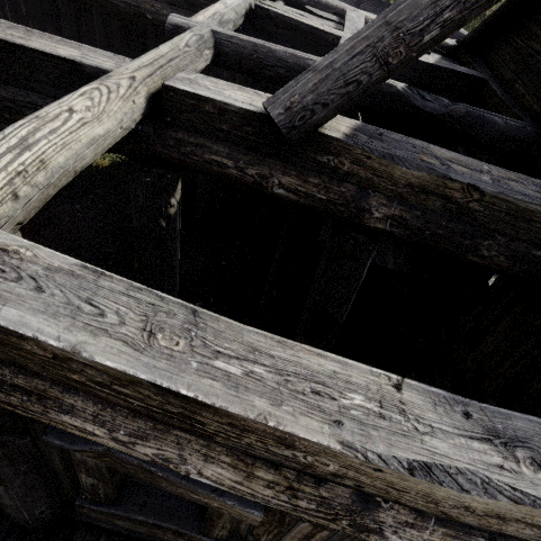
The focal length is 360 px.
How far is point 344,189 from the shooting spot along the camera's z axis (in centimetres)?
339

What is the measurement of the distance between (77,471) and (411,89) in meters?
5.06

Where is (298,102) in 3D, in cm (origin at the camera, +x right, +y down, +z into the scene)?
(22, -133, 279)

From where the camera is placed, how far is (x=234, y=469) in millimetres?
1730

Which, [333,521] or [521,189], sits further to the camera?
[521,189]

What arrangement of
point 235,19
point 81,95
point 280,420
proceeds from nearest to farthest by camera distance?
point 280,420 → point 81,95 → point 235,19

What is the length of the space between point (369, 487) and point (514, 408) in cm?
314

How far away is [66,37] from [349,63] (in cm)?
990

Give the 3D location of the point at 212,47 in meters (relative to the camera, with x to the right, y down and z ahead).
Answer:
(-0.71, -2.68, 4.20)

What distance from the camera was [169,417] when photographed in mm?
1609

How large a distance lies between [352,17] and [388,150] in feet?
18.2

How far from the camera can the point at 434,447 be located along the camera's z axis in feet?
5.11

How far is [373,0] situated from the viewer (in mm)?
35326

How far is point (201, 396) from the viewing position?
142 centimetres

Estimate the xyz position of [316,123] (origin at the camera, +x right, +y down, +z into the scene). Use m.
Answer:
(0.38, -1.22, 2.93)

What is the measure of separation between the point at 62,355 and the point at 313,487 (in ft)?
4.15

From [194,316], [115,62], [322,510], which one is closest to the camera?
[194,316]

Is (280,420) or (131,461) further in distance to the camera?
(131,461)

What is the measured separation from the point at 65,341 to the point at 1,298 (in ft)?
1.05

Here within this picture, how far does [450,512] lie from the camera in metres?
1.67

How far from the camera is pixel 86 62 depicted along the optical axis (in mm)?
3015

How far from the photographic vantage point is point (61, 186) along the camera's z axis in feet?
7.14
